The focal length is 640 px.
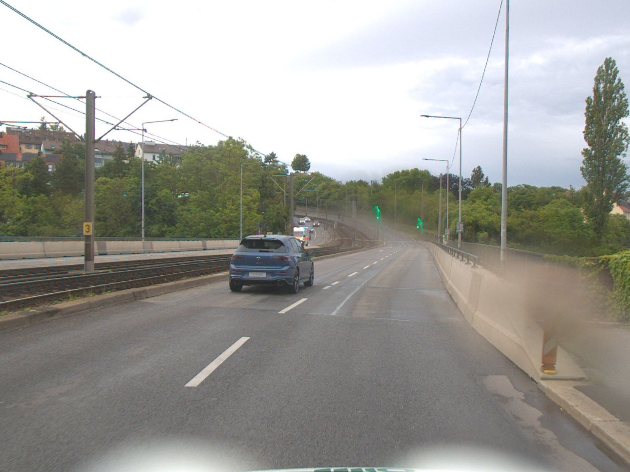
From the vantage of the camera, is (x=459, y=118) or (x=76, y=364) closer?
(x=76, y=364)

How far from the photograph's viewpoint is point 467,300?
1307cm

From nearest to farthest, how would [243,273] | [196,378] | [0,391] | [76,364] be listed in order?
[0,391], [196,378], [76,364], [243,273]

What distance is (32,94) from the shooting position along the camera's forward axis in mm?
21525

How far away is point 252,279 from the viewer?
1521 cm

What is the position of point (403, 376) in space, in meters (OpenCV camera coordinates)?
(0.97, 1.48, 6.98)

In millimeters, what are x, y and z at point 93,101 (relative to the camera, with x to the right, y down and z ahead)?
(-7336, -4259, 21299)

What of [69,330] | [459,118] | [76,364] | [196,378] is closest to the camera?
[196,378]

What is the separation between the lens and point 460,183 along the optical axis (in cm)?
5112

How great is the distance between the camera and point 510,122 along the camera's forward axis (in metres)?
22.6

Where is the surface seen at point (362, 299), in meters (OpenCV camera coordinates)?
(1.11, 1.43, 14.93)

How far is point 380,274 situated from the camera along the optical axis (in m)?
24.5

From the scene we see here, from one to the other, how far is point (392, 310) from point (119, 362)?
679cm

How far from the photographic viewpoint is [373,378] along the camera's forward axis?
6.78 metres

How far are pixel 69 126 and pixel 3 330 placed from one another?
13768mm

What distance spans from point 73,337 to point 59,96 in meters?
14.7

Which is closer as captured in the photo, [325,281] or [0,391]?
[0,391]

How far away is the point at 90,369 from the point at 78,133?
52.8 feet

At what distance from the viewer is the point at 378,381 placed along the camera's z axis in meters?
6.56

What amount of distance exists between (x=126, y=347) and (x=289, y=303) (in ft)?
19.0

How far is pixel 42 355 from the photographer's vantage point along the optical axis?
7600mm

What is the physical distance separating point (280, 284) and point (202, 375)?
869 cm

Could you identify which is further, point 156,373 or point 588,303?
point 588,303
